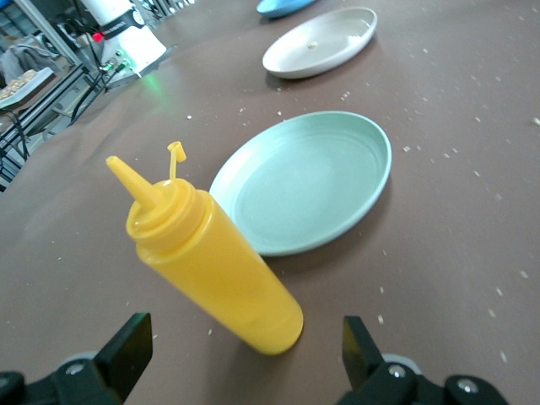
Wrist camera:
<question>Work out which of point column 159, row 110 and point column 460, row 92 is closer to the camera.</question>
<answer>point column 460, row 92</answer>
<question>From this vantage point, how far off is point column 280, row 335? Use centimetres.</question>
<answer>roughly 21.7 cm</answer>
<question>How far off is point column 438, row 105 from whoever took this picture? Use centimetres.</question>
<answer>roughly 35.4 cm</answer>
